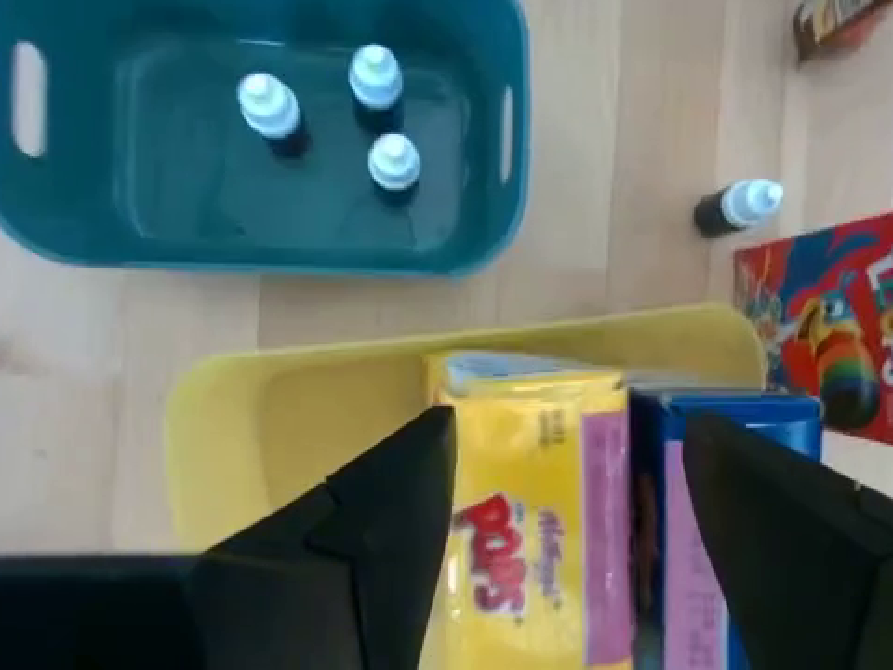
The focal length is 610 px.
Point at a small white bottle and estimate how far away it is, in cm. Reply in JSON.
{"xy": [268, 101], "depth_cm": 19.6}
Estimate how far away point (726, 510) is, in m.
0.089
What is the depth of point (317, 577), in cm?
5.2
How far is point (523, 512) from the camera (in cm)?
12.3
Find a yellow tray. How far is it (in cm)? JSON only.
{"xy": [276, 412], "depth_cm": 23.6}
